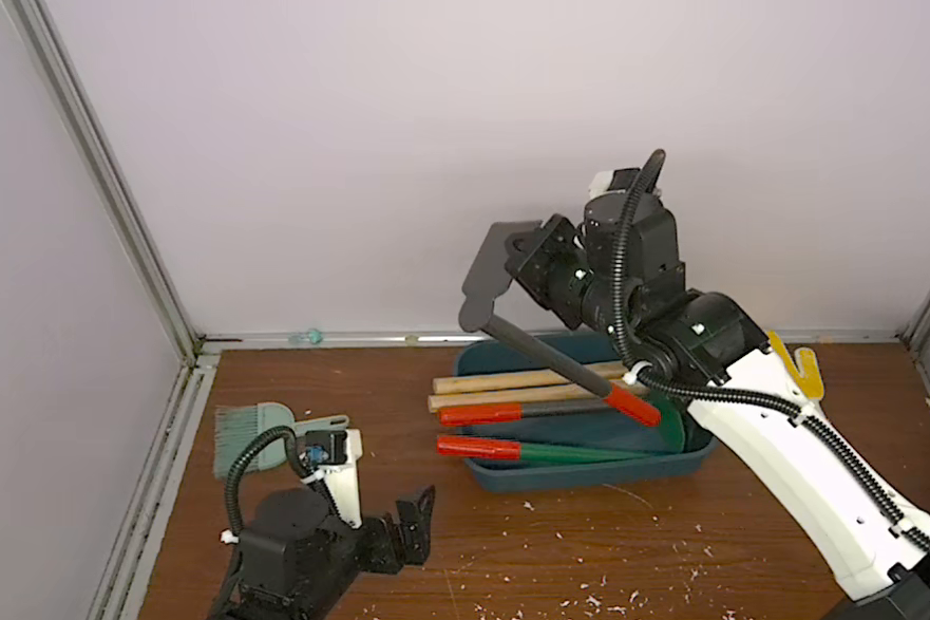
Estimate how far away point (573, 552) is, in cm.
99.0
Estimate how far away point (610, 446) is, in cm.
108.0
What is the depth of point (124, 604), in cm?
98.1
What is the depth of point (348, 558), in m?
0.686
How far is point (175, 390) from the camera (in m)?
1.249
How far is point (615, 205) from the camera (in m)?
0.568
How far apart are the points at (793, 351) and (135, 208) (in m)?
1.006
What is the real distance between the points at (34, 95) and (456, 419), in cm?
63.9
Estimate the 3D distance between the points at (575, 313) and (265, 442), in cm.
27.3
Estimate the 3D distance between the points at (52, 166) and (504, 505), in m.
0.734
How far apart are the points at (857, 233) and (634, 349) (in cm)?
70.9
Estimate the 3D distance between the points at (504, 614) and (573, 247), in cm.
48.0
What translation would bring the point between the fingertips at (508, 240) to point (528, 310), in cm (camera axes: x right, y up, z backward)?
1.9, -7.4, 3.7
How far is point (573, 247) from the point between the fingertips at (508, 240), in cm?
10.7
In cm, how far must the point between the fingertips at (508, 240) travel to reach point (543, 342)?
12.4
